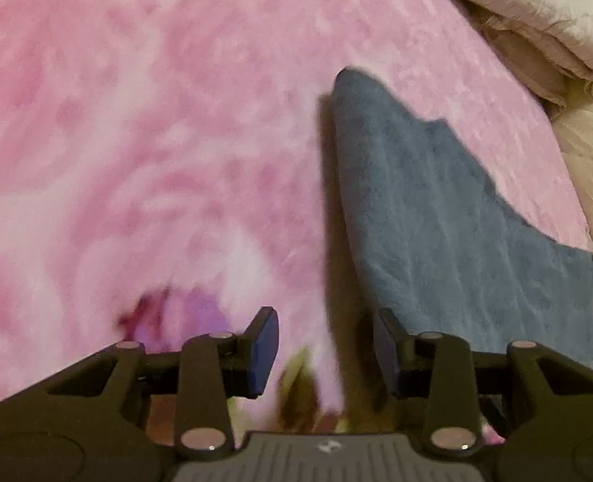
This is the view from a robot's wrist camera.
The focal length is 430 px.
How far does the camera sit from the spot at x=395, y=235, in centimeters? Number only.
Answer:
22.4
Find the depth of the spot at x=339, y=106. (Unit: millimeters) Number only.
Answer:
245
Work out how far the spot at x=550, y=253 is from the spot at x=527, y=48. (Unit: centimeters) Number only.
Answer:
71.6
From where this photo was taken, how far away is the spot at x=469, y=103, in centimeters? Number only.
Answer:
54.1
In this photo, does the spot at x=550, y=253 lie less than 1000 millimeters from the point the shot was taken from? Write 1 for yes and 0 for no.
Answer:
1
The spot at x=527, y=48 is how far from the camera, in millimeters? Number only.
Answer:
857
